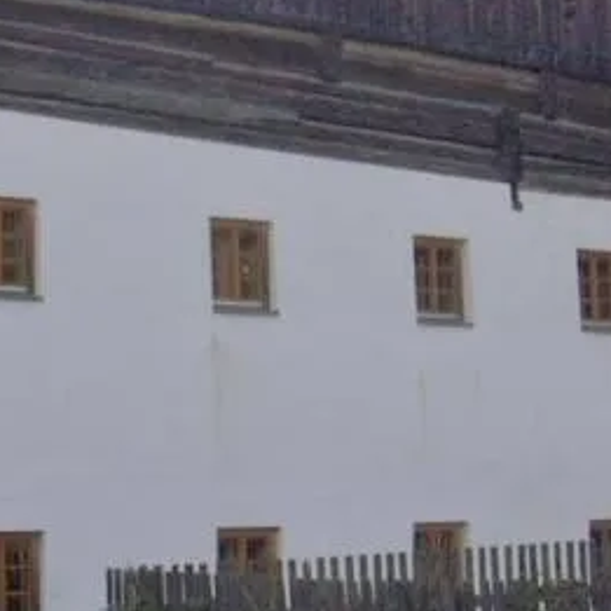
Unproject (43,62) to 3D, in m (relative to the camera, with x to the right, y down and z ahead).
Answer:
(-2.33, -2.16, 19.07)

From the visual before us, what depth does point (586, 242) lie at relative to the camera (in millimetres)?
23437

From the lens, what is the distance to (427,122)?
22.2 m

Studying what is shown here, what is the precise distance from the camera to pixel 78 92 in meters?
19.3

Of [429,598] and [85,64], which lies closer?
[429,598]

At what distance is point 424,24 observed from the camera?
875 inches

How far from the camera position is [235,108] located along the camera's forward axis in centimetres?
2048

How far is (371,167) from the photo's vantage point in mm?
21497

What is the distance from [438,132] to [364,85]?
3.60 ft

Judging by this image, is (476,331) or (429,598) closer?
(429,598)

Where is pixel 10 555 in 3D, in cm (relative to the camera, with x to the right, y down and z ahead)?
(-247, 210, 1823)

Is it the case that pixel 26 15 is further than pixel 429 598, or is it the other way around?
pixel 26 15

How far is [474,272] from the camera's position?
2217cm

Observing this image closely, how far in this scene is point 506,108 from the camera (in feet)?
75.0

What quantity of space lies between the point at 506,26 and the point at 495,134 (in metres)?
1.22

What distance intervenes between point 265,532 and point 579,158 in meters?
6.21

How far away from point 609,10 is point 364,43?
3.78m

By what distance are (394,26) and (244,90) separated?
7.04 ft

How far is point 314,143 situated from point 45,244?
3.49 meters

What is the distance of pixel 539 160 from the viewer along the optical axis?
75.9 feet

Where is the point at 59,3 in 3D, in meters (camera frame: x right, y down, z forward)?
(-2.20, -2.71, 19.23)
